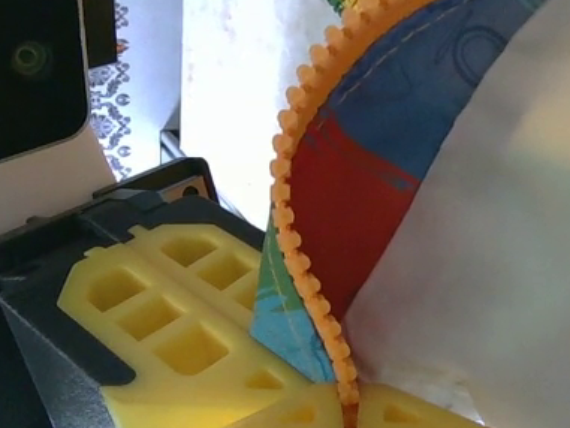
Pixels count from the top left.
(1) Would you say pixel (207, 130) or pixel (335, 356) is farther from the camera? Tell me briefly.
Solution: Pixel (207, 130) lies farther out.
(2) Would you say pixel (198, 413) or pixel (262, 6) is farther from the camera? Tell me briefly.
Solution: Pixel (262, 6) lies farther out.
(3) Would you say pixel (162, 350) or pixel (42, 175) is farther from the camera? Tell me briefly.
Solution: Pixel (42, 175) lies farther out.
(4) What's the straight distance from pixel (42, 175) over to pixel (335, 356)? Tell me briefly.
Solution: Around 0.097 metres, point to point.
